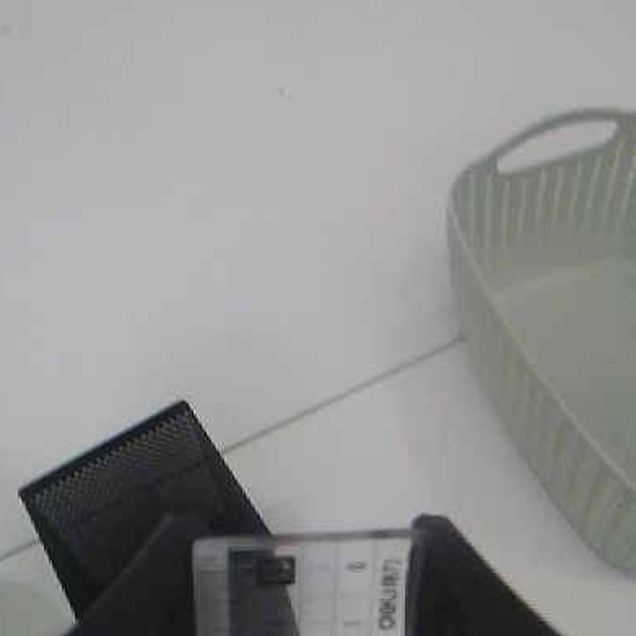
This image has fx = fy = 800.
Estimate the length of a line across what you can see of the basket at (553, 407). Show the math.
Physical size ≈ 22.9 cm
Edges: (629, 113), (629, 571)
Apparent size = 571 - 113 = 458 px
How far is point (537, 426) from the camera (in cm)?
35.1
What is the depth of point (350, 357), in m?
0.450
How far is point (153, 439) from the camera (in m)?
0.318
